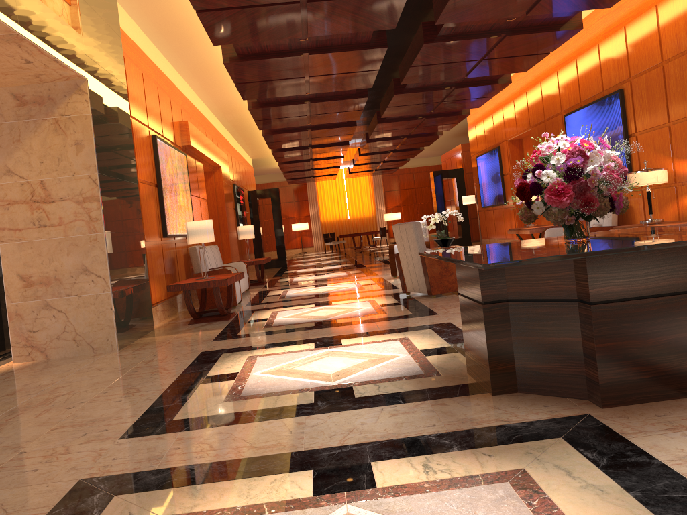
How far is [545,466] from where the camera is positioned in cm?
222

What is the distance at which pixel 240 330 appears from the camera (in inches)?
252

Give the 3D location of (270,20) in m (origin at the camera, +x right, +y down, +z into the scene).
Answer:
(-0.79, -2.29, 6.38)

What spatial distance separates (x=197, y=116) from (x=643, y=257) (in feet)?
35.7

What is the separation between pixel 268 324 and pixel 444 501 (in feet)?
15.5

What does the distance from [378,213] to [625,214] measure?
2136 cm

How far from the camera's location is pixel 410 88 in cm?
1075

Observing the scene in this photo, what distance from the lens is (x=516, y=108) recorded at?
13.2 meters

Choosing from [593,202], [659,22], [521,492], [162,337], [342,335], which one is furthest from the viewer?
[659,22]

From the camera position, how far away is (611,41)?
8991 mm

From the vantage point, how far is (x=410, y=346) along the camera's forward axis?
463 cm

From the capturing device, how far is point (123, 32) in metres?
7.63

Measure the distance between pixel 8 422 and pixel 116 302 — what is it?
2.38 metres

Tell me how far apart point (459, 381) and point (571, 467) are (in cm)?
132

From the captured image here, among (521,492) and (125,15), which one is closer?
(521,492)

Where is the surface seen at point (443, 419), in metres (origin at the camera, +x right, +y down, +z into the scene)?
(0.48, 0.89, 2.86)

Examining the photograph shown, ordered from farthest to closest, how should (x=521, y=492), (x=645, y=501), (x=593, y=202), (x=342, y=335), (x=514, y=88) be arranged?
(x=514, y=88) → (x=342, y=335) → (x=593, y=202) → (x=521, y=492) → (x=645, y=501)

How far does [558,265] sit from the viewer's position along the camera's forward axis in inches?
116

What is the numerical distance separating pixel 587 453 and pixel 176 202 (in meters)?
7.91

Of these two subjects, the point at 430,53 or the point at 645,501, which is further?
the point at 430,53

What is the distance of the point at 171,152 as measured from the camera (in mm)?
9256

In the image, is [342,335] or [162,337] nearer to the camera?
[342,335]

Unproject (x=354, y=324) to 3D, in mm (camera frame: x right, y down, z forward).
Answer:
(112, 914, 6000)
